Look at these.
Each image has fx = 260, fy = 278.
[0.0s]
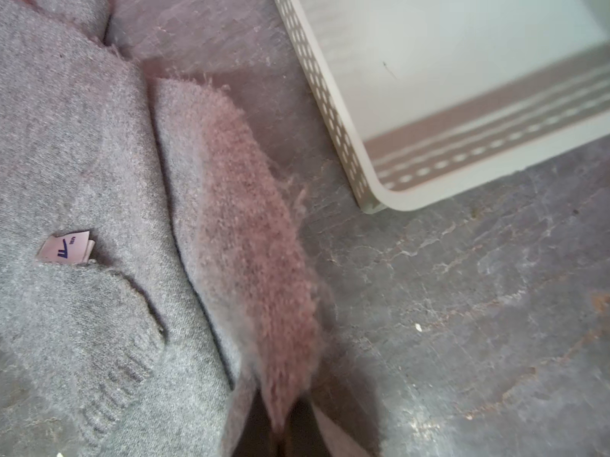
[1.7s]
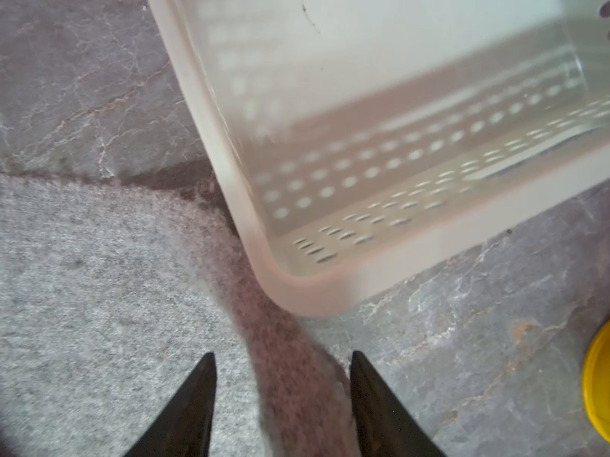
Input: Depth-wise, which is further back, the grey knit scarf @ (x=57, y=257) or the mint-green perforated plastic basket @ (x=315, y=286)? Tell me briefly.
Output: The grey knit scarf sits farther back.
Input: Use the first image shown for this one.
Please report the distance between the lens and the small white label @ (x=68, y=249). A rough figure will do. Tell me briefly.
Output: Maybe 187 millimeters.
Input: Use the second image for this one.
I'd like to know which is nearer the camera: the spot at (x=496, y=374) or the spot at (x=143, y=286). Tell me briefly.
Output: That would be the spot at (x=143, y=286).
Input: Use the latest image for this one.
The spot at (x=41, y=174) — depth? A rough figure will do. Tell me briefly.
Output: Roughly 129 millimeters.
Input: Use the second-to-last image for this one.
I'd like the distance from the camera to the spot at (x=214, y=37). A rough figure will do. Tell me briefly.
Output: Around 262 millimeters.
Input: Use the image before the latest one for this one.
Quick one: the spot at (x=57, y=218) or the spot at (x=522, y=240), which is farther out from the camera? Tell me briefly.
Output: I think the spot at (x=522, y=240).
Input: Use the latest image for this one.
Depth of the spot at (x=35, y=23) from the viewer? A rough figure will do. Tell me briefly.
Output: It's 128 millimeters away.
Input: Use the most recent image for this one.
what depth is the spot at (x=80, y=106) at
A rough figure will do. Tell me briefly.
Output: Roughly 133 millimeters.
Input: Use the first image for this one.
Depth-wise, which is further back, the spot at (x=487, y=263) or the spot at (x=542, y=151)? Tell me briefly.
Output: Probably the spot at (x=487, y=263).
